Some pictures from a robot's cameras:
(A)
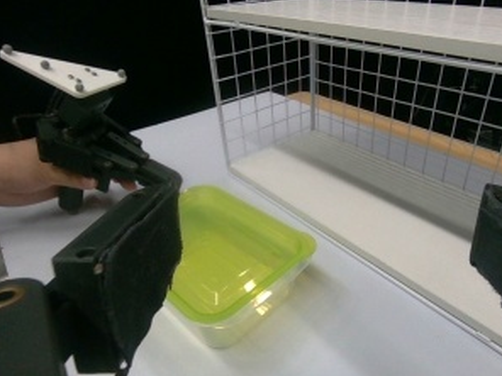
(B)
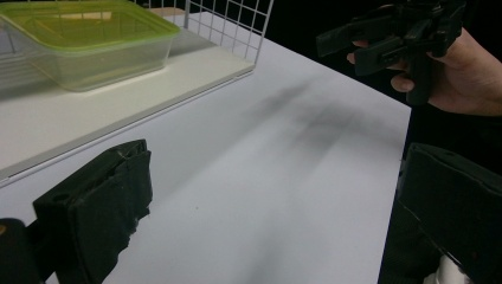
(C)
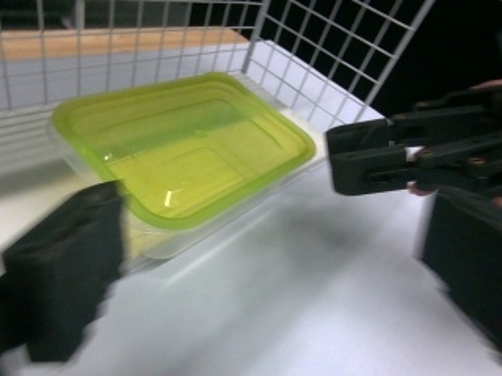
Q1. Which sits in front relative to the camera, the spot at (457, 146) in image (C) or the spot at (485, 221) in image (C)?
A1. The spot at (485, 221) in image (C).

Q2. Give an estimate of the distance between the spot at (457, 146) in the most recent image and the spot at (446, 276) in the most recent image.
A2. 11.6 centimetres.

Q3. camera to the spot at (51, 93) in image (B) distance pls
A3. 24.1 centimetres.

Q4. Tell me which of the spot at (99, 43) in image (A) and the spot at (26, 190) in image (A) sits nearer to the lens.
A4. The spot at (26, 190) in image (A).

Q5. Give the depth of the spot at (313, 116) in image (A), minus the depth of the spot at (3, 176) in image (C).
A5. 34.9 centimetres.

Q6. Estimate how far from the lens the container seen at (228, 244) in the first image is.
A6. 35.8 centimetres.

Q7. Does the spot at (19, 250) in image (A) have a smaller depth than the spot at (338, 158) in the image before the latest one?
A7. No.

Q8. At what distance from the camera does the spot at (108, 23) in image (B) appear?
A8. 32.8 centimetres.

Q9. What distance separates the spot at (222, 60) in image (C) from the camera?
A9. 41.0 centimetres.

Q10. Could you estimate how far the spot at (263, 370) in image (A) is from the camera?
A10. 25.5 centimetres.

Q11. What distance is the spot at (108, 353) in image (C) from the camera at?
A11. 16.9 centimetres.

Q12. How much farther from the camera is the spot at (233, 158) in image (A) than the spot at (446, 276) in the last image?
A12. 43.4 centimetres.

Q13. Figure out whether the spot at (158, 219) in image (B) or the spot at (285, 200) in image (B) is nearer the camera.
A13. The spot at (158, 219) in image (B).

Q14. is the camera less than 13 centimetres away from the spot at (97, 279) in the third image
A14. Yes.

